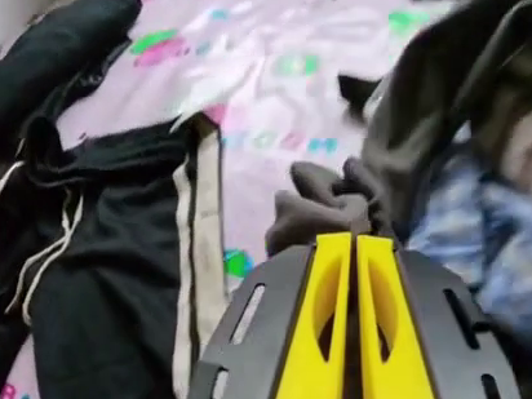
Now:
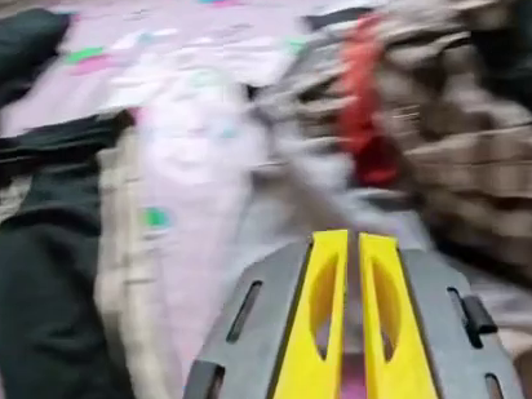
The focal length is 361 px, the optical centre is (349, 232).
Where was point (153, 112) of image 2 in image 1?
[234, 113]
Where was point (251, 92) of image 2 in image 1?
[347, 85]
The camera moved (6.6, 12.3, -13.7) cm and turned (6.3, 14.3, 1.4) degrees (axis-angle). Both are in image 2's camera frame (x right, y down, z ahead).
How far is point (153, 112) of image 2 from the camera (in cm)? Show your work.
Match in image 1: (234, 113)
Lens distortion: too large to triangulate
Depth ≈ 76.0 cm
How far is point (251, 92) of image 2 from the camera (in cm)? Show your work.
Match in image 1: (347, 85)
Lens distortion: too large to triangulate
Depth ≈ 82.5 cm
